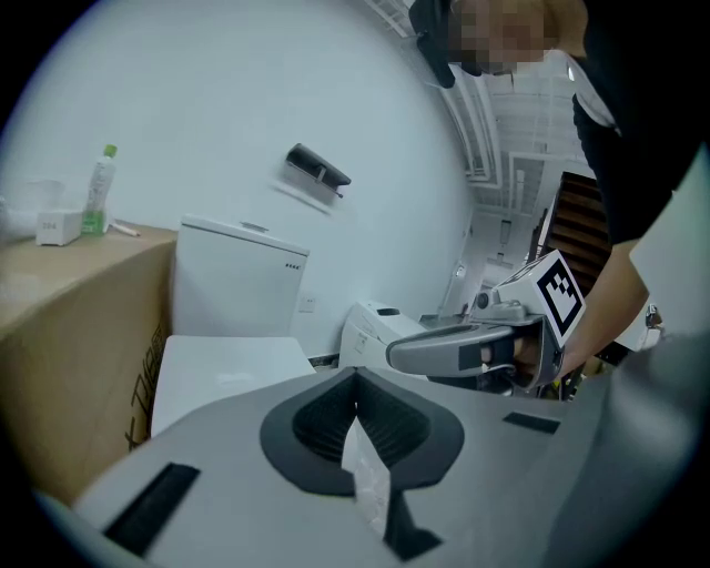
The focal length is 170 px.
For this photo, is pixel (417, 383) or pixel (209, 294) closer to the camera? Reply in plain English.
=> Between pixel (417, 383) and pixel (209, 294), the one closer to the camera is pixel (417, 383).
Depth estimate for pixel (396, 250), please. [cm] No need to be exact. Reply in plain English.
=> The distance from the camera to pixel (396, 250) is 123 cm.
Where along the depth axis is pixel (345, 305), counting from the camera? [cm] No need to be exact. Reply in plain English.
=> From the lens, pixel (345, 305) is about 104 cm away.
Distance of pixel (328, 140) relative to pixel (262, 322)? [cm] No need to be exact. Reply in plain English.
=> Going straight from pixel (262, 322) to pixel (328, 140) covers 83 cm.
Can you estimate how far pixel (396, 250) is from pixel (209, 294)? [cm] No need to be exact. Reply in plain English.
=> The actual distance between pixel (209, 294) and pixel (396, 250) is close to 116 cm.
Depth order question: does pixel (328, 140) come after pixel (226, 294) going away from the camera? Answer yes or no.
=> yes
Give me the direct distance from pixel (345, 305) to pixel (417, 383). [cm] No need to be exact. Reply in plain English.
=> The real-world distance between pixel (345, 305) and pixel (417, 383) is approximately 97 cm.
